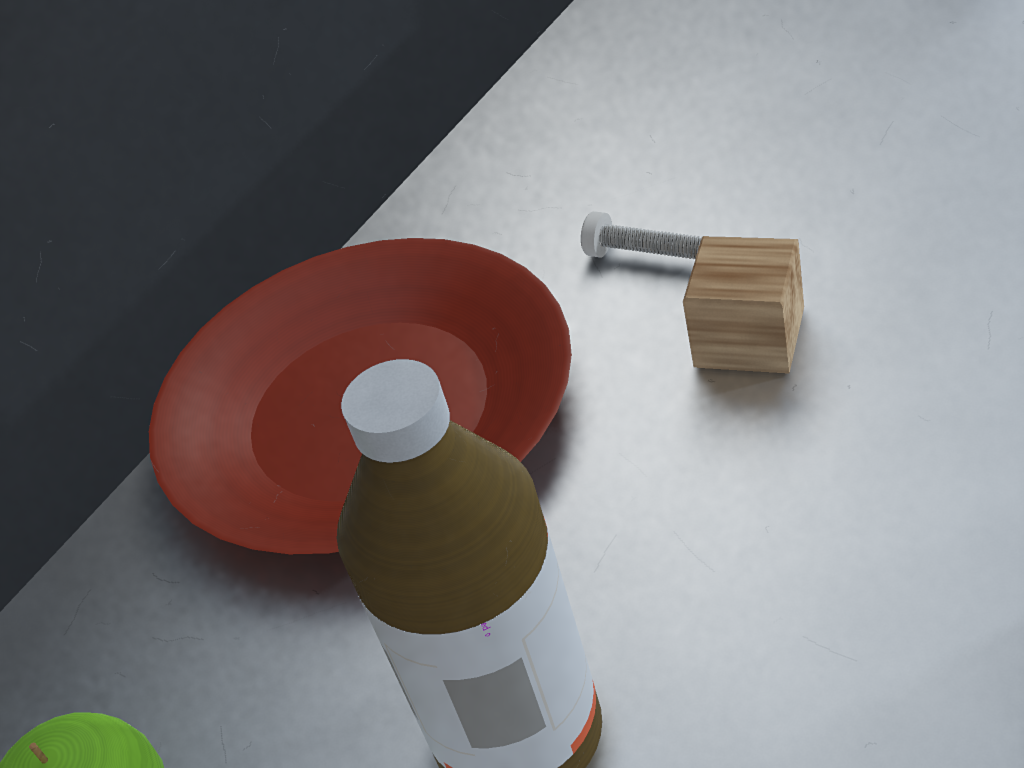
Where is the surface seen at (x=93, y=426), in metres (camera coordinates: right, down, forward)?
(-0.266, 0.027, 0.920)

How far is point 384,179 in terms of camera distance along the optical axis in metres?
1.105

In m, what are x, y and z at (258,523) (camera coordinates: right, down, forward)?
(-0.112, 0.062, 0.639)

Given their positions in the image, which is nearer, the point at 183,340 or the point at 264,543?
the point at 264,543

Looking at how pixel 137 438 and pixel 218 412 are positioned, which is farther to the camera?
pixel 137 438

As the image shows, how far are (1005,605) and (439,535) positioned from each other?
9.48 inches

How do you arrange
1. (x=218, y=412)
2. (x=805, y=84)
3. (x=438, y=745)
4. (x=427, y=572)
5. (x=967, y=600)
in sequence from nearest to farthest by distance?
(x=427, y=572) < (x=438, y=745) < (x=967, y=600) < (x=218, y=412) < (x=805, y=84)

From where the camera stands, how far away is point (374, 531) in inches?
17.49

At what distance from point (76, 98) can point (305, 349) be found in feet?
0.780

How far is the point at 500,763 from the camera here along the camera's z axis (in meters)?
0.512

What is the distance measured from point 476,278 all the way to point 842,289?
17.9cm

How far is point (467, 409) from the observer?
67.8 cm

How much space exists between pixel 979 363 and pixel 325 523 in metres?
0.297

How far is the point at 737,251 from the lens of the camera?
0.656 meters

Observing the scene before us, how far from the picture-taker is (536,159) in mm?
812

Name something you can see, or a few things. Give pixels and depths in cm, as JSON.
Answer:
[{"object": "cube", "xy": [744, 303], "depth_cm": 63.3}, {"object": "plate", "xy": [298, 355], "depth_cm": 73.0}]

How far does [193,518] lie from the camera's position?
63.9 centimetres

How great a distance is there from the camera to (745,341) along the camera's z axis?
64.9cm
